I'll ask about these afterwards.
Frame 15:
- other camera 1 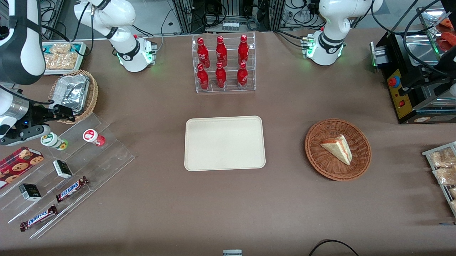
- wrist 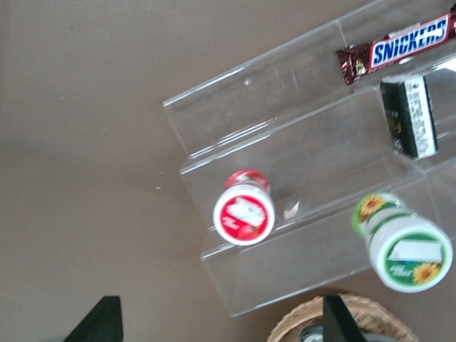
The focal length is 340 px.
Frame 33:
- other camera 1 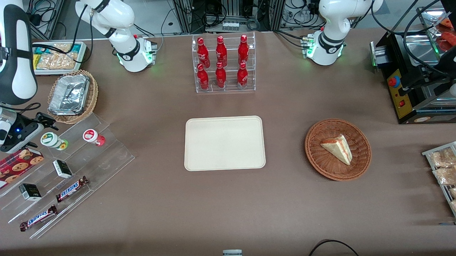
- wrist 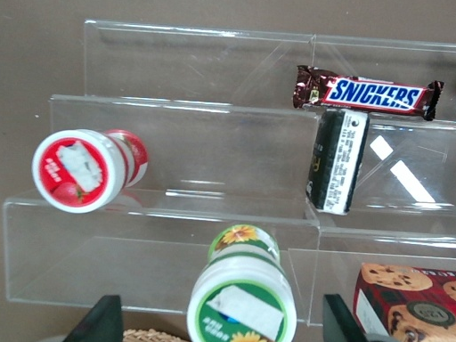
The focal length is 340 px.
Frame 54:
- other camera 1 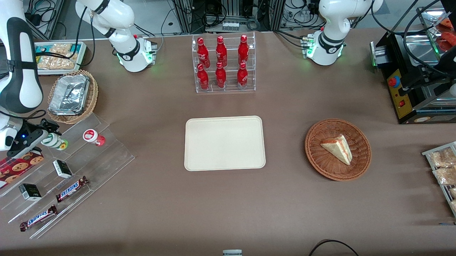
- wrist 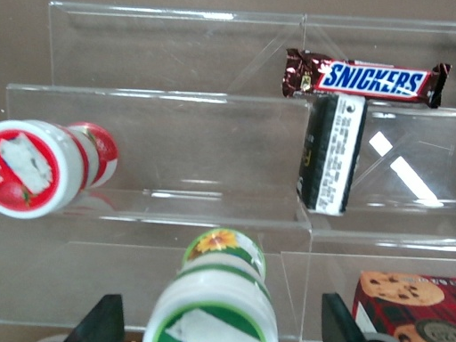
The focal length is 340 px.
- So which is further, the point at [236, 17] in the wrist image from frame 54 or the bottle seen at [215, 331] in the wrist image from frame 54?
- the point at [236, 17] in the wrist image from frame 54
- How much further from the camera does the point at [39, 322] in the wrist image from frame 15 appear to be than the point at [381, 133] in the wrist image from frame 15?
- around 124 millimetres
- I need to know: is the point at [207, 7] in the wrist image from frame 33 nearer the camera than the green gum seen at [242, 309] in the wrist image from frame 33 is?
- nope
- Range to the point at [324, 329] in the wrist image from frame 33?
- around 131 millimetres
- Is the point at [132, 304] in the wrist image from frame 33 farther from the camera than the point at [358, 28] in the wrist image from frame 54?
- nope
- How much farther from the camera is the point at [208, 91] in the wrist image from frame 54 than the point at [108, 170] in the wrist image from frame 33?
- 122 millimetres
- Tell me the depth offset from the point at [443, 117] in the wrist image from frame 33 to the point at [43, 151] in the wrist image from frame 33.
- around -143 millimetres
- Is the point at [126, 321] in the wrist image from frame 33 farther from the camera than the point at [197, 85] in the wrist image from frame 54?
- yep
